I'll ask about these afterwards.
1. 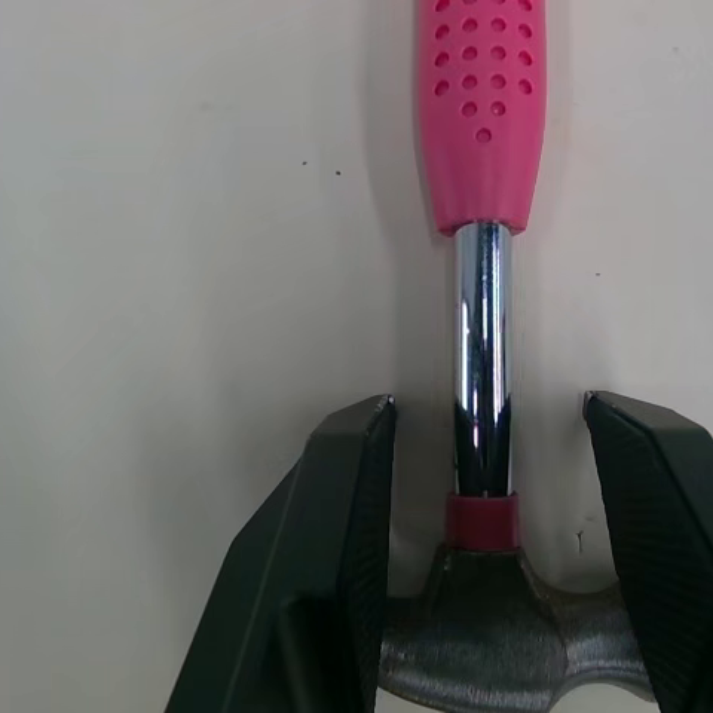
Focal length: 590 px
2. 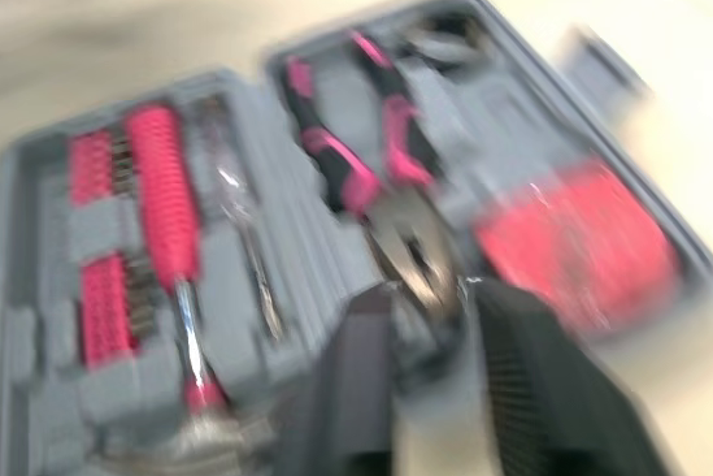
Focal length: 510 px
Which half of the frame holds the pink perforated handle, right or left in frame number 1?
Right.
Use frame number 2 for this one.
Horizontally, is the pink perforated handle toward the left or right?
Left.
